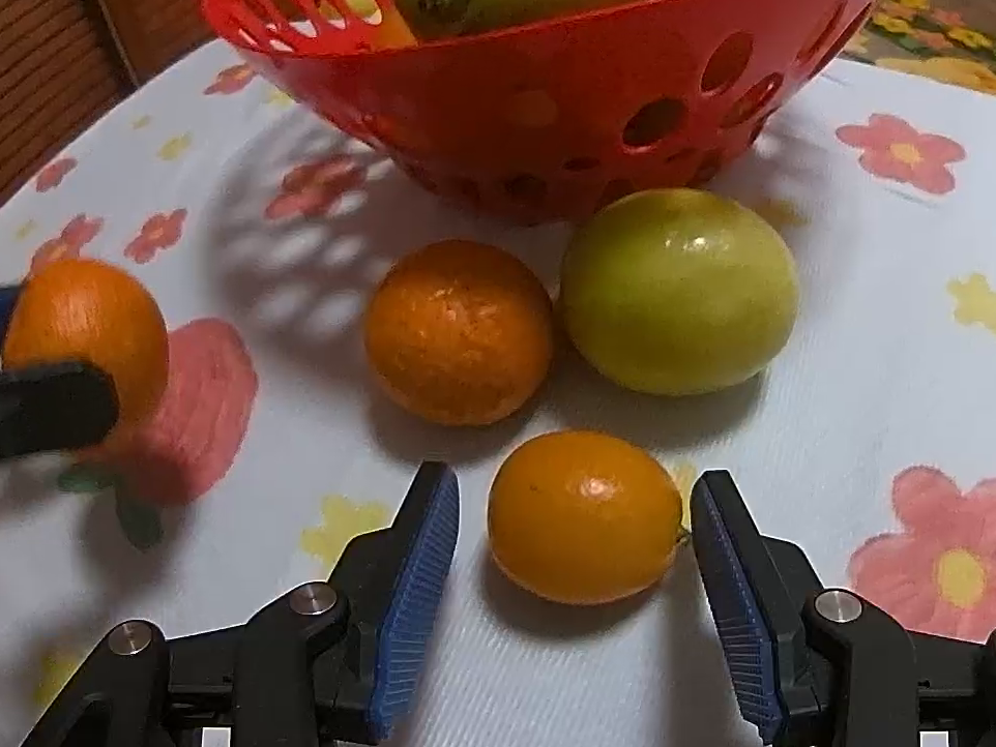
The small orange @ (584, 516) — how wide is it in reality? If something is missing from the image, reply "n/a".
3.7 cm
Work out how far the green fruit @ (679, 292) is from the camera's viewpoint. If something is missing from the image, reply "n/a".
13.0 cm
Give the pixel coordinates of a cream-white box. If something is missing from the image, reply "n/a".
n/a
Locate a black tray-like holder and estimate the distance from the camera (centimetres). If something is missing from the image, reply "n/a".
n/a
